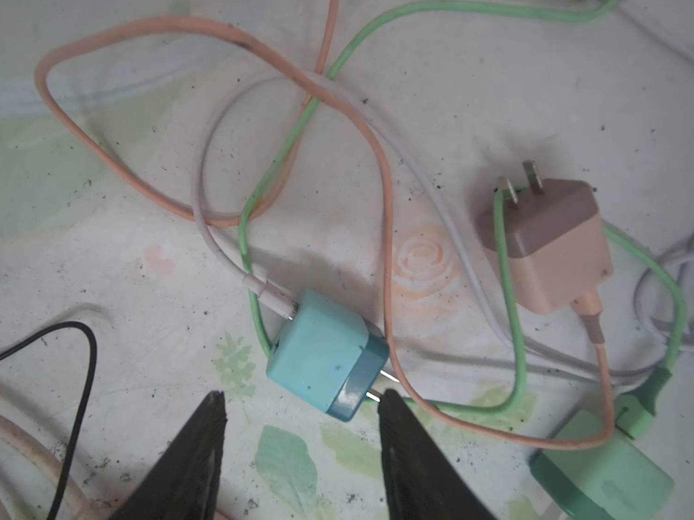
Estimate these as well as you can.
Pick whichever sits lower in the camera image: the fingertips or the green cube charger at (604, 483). The green cube charger at (604, 483) is lower in the camera image.
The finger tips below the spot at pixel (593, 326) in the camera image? Yes.
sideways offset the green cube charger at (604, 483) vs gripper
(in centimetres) For the green cube charger at (604, 483): 14.4 centimetres to the right.
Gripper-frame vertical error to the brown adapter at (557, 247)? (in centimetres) In the gripper's frame, the vertical correction needed to align with the brown adapter at (557, 247) is 2.2 centimetres up.
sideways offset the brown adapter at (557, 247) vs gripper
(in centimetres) For the brown adapter at (557, 247): 11.0 centimetres to the right.
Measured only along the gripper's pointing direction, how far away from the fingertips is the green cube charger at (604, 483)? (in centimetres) Estimated 2.0 centimetres.
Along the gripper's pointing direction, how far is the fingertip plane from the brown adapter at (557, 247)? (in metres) The brown adapter at (557, 247) is 0.054 metres ahead.
